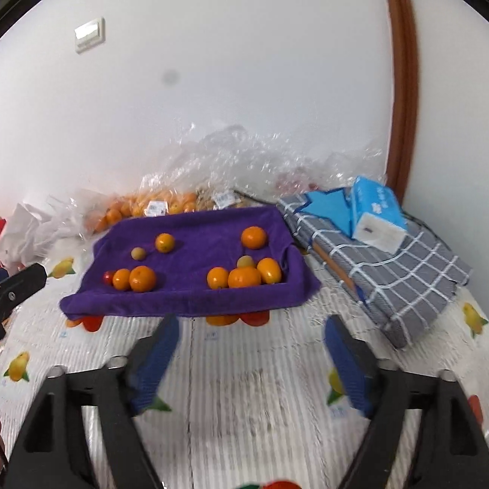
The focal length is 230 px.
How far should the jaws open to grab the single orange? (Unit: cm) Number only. 4.3
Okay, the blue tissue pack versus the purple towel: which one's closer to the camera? purple towel
